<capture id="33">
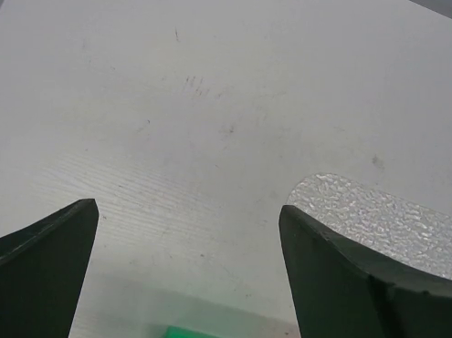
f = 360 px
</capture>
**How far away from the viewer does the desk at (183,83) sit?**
around 41.7 cm

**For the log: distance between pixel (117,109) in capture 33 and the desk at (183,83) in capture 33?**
around 8.3 cm

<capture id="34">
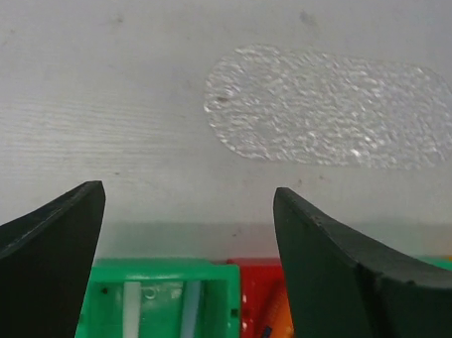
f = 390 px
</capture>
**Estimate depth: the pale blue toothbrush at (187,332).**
around 34.6 cm

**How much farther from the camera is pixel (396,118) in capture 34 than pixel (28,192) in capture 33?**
8.3 cm

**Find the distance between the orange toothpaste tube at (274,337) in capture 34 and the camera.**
around 34.7 cm

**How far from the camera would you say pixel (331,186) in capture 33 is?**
around 44.3 cm

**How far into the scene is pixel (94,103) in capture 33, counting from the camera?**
around 38.5 cm

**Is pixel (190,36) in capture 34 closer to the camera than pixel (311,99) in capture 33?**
yes

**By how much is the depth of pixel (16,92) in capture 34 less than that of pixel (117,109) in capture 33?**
5.9 cm

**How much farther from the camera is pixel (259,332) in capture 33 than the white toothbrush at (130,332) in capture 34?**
6.1 cm

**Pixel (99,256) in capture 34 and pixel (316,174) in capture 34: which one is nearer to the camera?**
pixel (99,256) in capture 34

